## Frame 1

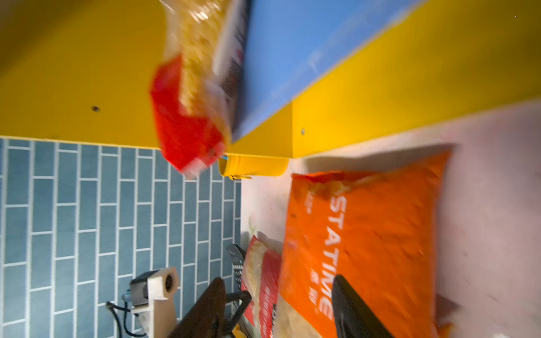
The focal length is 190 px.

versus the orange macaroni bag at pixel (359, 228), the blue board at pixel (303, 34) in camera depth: closer
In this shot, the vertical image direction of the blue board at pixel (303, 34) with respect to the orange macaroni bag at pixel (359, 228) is up.
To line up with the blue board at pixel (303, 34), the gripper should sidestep right.
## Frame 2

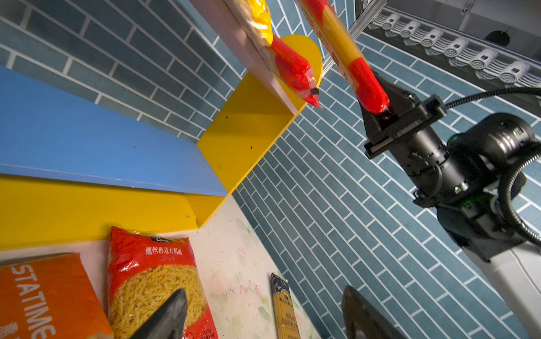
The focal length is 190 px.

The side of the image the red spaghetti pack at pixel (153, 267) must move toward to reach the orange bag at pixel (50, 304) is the left.
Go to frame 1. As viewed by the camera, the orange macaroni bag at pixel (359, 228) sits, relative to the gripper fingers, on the right.
